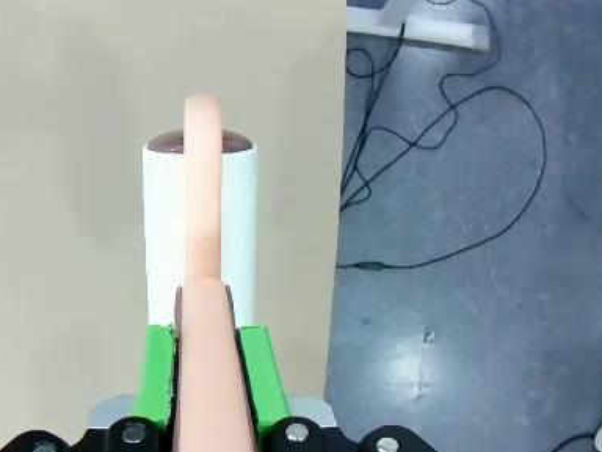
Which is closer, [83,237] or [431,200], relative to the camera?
[83,237]

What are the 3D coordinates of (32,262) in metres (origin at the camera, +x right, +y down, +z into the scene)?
(-0.192, 0.027, 0.375)

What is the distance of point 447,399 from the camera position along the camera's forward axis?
1.294 m

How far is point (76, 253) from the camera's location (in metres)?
0.378

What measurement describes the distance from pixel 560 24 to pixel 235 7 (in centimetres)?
124.8

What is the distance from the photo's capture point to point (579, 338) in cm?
132.7

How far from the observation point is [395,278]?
1.284 meters

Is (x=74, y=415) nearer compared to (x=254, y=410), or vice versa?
(x=254, y=410)

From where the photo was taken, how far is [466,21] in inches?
51.26

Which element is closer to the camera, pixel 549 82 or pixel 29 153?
pixel 29 153

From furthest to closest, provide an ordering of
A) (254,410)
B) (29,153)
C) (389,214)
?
(389,214)
(29,153)
(254,410)

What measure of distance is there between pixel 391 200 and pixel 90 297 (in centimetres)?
97.8

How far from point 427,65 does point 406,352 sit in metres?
0.669

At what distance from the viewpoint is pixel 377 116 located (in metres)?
1.281

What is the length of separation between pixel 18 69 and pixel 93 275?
0.165 meters

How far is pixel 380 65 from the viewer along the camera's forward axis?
1281mm

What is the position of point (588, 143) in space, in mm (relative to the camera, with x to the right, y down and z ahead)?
(747, -207, 1332)

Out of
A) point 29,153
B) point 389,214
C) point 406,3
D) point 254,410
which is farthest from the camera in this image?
point 389,214

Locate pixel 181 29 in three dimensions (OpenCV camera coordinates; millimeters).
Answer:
(-84, -142, 385)

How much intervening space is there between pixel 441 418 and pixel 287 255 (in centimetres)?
106.4

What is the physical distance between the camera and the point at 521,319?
4.303ft

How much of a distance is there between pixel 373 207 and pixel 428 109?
0.268m

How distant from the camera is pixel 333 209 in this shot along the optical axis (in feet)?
1.285
